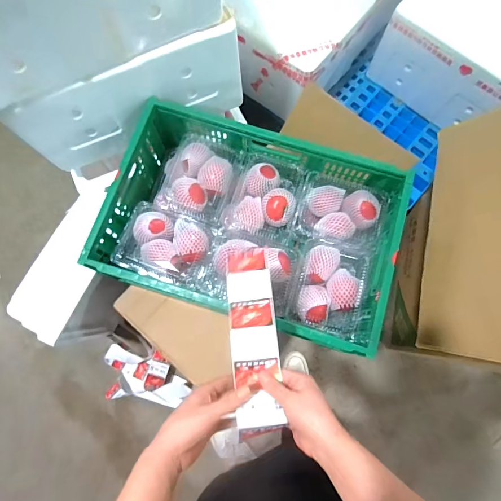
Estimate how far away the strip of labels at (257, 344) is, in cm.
47.4
